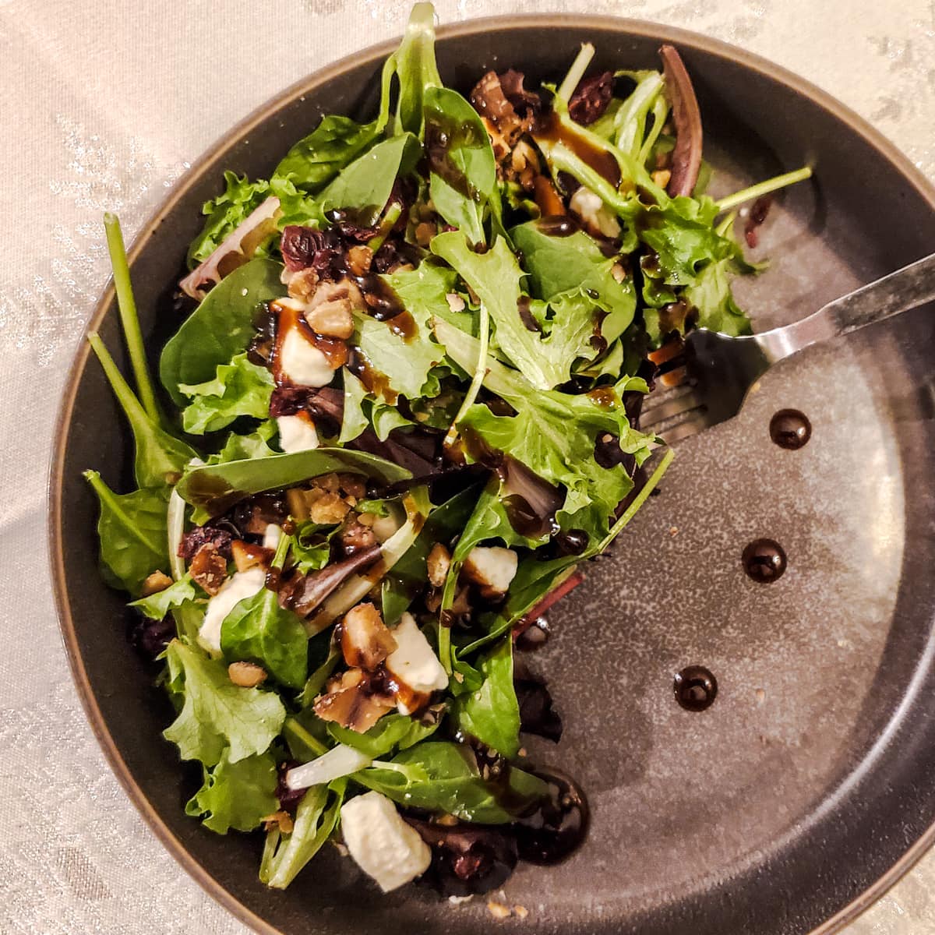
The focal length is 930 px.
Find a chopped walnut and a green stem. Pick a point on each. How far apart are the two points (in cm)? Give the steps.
Chopped walnut: pixel (352, 702), depth ≈ 23.3 cm
Green stem: pixel (130, 316), depth ≈ 23.9 cm
Gap across the image ≈ 11.4 cm
Depth gap = 23.9 − 23.3 = 0.6 cm
Straight-line distance = √(gap across the image² + depth gap²) = √(11.4² + 0.6²) = 11.4 cm
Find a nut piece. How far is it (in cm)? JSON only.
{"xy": [365, 637], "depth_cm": 23.2}
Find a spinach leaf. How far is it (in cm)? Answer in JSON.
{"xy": [276, 474], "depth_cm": 22.7}
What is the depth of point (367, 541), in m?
0.24
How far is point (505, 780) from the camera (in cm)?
24.6
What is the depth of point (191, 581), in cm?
23.9
